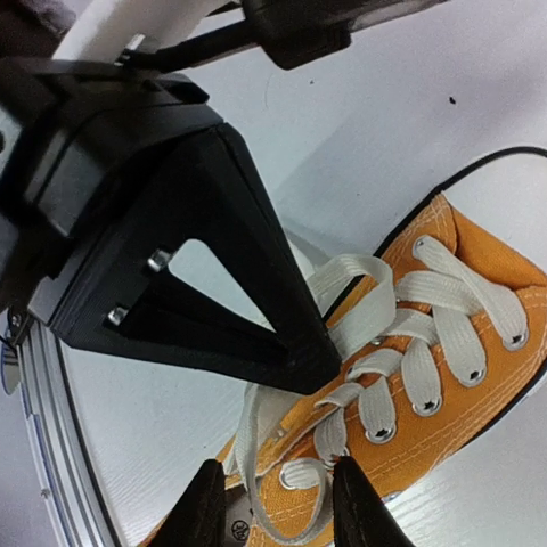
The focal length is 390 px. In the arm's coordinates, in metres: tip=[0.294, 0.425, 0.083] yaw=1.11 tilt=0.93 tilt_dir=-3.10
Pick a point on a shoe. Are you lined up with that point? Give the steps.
Shoe: at (451, 324)
Spot straight below the gripper: (327, 458)
Gap right in the image ≈ 0.039 m
Gap up in the image ≈ 0.040 m
Image right, in the arm's axes = (cos(yaw), sin(yaw)) = (cos(1.11), sin(1.11)) = (0.445, 0.896)
Image up, in the arm's axes = (-sin(yaw), cos(yaw)) = (-0.896, 0.445)
Move = gap right × image right + gap up × image up = 0.039 × (0.445, 0.896) + 0.040 × (-0.896, 0.445) = (-0.018, 0.053) m
Target = tip + move = (0.294, 0.425) + (-0.018, 0.053) = (0.276, 0.478) m
Length of the move = √((-0.018)² + 0.053²) = 0.056 m
Lined up (within 0.02 m)? 0.056 ≥ 0.02, so no
